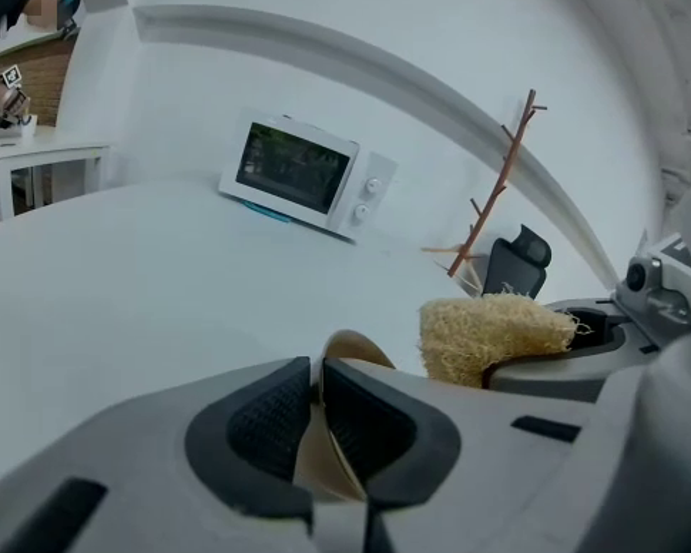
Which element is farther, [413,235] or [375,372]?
[413,235]

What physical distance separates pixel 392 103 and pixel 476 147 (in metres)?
0.504

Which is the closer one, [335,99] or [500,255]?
[335,99]

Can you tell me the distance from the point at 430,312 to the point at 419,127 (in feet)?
3.542

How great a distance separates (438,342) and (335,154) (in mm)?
505

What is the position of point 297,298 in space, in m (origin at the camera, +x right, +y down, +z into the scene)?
(-0.065, 0.030, 0.284)

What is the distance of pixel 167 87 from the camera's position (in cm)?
59.0

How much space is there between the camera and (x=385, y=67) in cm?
70.6

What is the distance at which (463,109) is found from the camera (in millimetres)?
798

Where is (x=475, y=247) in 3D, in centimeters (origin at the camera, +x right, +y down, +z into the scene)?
(76.6, -15.8, 118.5)

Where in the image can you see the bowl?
(355, 349)

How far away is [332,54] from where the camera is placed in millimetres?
670

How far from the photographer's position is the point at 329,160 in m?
0.489

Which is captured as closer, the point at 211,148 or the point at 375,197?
the point at 375,197

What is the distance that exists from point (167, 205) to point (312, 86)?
0.845 metres

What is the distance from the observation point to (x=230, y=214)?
42.2 cm

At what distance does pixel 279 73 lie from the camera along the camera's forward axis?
2.233 feet

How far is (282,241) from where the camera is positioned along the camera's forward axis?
0.426 meters
